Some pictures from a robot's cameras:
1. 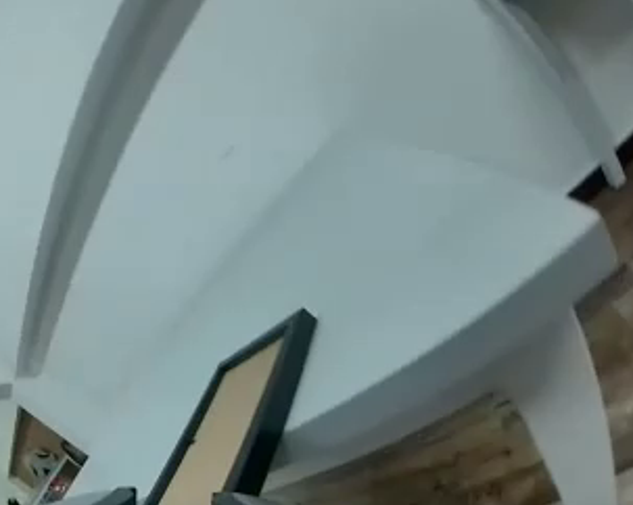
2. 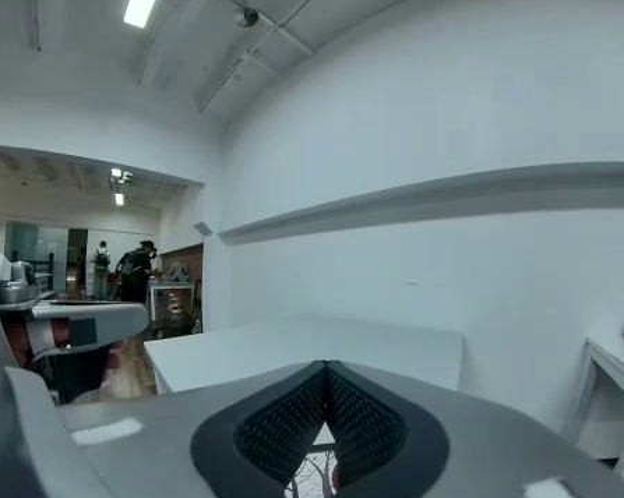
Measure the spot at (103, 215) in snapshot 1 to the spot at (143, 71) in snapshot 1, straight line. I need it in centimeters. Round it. 58 cm
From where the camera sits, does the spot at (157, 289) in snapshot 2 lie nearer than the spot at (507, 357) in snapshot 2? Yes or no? No
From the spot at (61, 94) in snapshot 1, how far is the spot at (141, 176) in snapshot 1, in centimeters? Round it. 39 cm
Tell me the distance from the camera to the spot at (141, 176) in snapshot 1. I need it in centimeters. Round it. 104 cm
